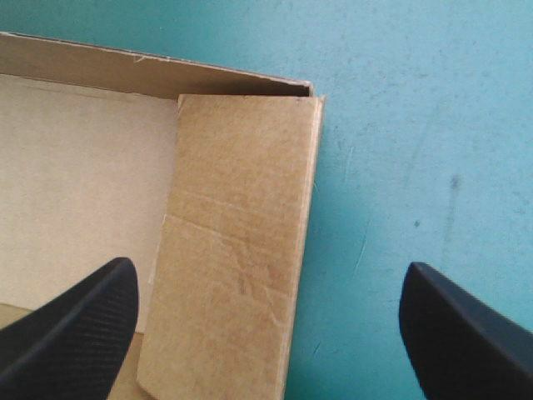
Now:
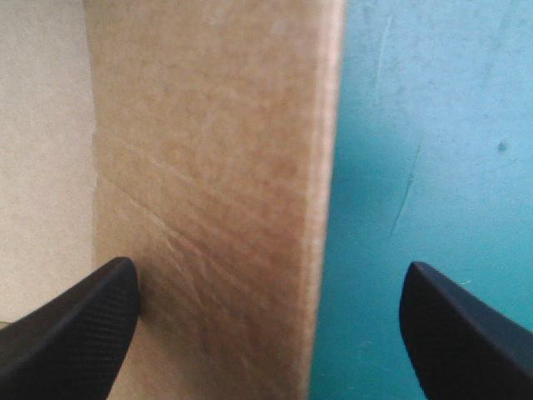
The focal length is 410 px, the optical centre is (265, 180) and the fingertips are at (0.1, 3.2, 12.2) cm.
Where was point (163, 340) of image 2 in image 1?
[211, 298]
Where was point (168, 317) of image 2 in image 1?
[217, 283]
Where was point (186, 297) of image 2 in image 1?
[231, 269]
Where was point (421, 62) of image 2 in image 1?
[369, 172]
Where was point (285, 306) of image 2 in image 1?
[289, 254]
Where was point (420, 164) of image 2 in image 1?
[370, 231]
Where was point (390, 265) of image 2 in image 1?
[352, 294]
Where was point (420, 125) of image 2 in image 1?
[369, 207]
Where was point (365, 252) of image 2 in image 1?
[336, 285]
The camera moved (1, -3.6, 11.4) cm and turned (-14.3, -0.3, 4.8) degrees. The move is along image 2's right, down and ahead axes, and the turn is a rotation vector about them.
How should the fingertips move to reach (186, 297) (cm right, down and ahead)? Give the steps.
Match in image 1: (231, 269)
Lens distortion: small
Corrected for the turn = (231, 269) rotated by (14.3, 0.3, -4.8) degrees = (237, 168)
Disparity in y = 168 - 297 = -129 px
Pixels from centre = 168 - 180 = -12 px
Depth = (focal length · move down - pixels from centre · move ahead) / disparity = (410 · (-3.6) - (-12) · 11.4) / (-129) = (-1476 - (-136.8)) / (-129) = -1339.2 / (-129) = 10.4 cm
Right of the camera = (x - centre x) · depth / focal length = (186 - 265) · 10.4 / 410 = -2.0 cm
Down from the camera = (y - centre y) · depth / focal length = (297 - 180) · 10.4 / 410 = 3.0 cm
Offset = (right, down, depth) - fingertips = (-2.0, 3.0, 10.4) - (0.1, 3.2, 12.2) = (-2.1, -0.2, -1.8) cm
Would the fingertips close on that exact spot? maybe
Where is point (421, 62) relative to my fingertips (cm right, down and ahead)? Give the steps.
Match in image 1: (369, 172)
Lens distortion: small
Corrected for the turn = (369, 172) rotated by (14.3, 0.3, -4.8) degrees = (370, 58)
Disparity in x = 370 - 421 = -51 px
Pixels from centre = 370 - 265 = 105 px
Depth = (focal length · move right - pixels from centre · move ahead) / disparity = (410 · 1 - 105 · 11.4) / (-51) = (410 - 1197) / (-51) = -787 / (-51) = 15.4 cm
Right of the camera = (x - centre x) · depth / focal length = (421 - 265) · 15.4 / 410 = 5.9 cm
Down from the camera = (y - centre y) · depth / focal length = (62 - 180) · 15.4 / 410 = -4.4 cm
Offset = (right, down, depth) - fingertips = (5.9, -4.4, 15.4) - (0.1, 3.2, 12.2) = (5.8, -7.6, 3.2) cm
Would the fingertips close on that exact spot? no
